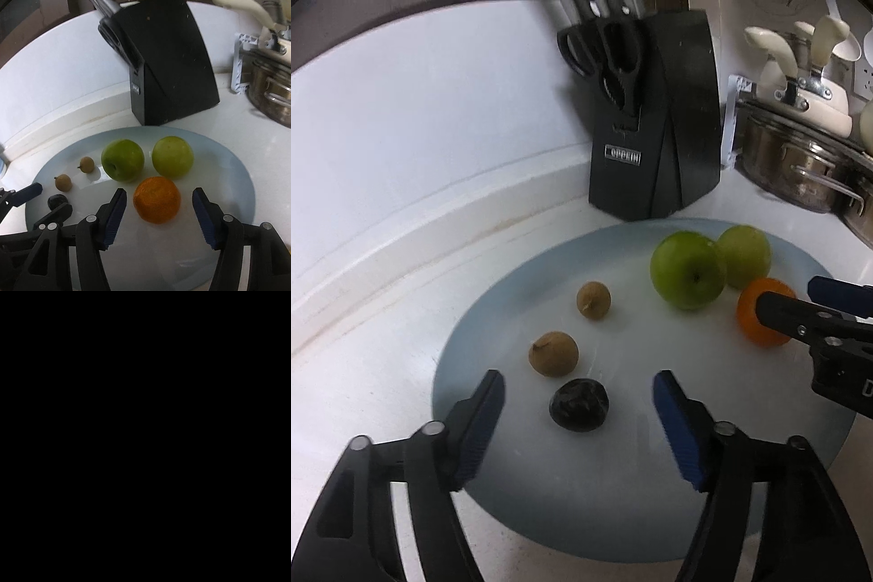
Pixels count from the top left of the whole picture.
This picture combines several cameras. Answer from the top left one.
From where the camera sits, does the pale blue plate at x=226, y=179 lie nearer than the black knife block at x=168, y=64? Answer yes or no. yes
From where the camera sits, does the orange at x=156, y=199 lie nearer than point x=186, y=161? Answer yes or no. yes
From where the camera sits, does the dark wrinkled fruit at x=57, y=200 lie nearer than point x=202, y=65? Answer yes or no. yes
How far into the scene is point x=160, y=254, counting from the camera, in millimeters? Its depth is about 106 millimeters.
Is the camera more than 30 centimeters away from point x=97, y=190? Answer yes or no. no
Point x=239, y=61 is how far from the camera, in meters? I'd say 0.232 meters.
